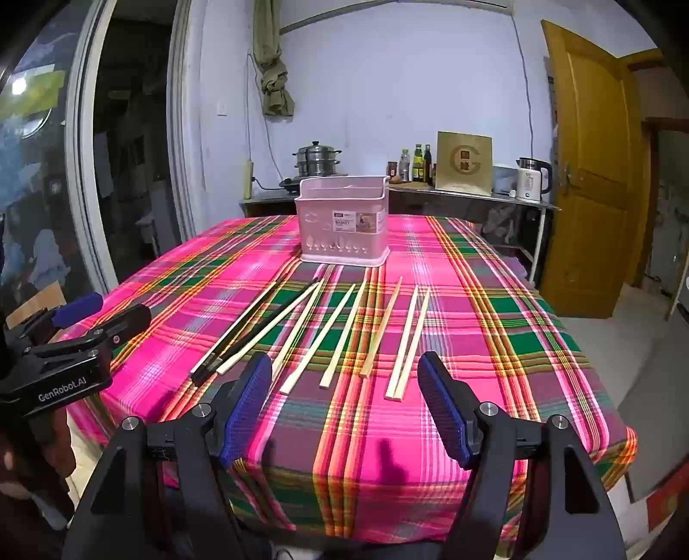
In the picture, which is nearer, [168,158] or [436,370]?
[436,370]

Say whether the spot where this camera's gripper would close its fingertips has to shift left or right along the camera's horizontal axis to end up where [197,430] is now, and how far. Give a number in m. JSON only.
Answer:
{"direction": "left", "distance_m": 0.043}

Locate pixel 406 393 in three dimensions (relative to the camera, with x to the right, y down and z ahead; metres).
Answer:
(0.051, 0.083, 0.197)

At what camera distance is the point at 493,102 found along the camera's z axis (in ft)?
3.903

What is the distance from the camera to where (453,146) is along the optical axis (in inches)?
42.28

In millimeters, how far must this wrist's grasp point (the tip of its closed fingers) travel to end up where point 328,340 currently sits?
136

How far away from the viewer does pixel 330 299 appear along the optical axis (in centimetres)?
33.7

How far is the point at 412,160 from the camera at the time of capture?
154.6cm

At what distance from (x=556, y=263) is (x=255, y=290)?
1.621 metres

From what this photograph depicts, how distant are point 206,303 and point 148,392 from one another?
0.562 feet

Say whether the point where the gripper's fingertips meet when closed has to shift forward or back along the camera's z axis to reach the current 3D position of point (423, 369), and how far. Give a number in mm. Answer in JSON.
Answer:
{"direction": "back", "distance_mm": 24}

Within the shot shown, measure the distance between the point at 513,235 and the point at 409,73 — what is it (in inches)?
49.67

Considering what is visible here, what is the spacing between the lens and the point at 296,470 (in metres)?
0.142

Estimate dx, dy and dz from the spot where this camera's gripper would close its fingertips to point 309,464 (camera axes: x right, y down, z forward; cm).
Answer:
(-2.3, 7.8, 1.6)

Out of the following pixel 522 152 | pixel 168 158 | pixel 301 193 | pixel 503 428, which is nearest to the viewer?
pixel 503 428

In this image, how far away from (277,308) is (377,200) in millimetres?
210

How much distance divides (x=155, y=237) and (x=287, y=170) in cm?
134.8

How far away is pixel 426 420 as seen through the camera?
171 millimetres

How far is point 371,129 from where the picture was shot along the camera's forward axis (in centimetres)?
152.1

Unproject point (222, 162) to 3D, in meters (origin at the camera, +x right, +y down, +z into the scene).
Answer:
(-0.666, -0.703, 1.238)

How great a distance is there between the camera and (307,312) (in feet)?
1.020

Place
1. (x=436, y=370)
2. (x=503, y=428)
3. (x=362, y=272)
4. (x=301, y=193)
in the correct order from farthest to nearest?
(x=301, y=193) → (x=362, y=272) → (x=436, y=370) → (x=503, y=428)

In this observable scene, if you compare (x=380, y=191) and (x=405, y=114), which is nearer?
(x=380, y=191)

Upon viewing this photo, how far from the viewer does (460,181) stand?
3.790 ft

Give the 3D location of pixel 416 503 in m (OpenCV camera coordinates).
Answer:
(0.048, 0.139, 0.126)

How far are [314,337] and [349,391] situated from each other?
83 mm

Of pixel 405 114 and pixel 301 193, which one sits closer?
pixel 301 193
